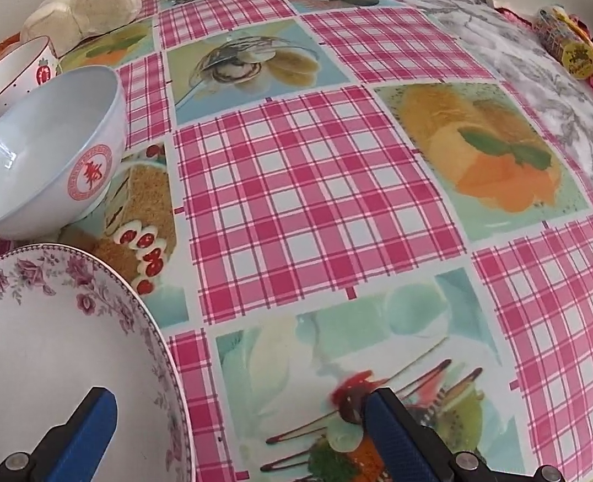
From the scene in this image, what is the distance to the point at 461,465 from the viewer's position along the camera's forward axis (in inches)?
2.50

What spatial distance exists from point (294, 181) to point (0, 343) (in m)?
0.178

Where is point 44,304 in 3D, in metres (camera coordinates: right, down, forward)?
(-0.121, 0.026, 0.129)

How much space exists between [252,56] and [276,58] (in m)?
0.019

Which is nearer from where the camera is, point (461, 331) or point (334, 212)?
point (461, 331)

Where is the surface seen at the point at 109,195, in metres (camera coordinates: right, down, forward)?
(-0.104, -0.030, 0.171)

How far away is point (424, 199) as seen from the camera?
6.18 inches

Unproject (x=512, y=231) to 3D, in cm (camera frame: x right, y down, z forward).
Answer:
(11.2, -1.0, 14.9)

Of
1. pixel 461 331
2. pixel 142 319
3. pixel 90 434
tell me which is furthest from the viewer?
pixel 461 331

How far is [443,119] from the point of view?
0.186 m

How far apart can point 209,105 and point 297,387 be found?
0.173 meters

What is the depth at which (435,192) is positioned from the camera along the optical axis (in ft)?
0.521

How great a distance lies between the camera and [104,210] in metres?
0.166

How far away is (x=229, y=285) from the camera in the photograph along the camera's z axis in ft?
0.459

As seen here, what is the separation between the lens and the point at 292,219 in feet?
0.504

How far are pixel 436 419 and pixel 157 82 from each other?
0.882 ft

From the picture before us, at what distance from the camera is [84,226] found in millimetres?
161

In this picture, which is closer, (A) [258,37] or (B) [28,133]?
(B) [28,133]

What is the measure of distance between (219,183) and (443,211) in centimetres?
11.1

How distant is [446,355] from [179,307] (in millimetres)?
114

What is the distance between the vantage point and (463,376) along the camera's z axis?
117 millimetres

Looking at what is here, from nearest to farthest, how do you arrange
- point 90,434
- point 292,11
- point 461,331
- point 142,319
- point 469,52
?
point 90,434, point 142,319, point 461,331, point 469,52, point 292,11
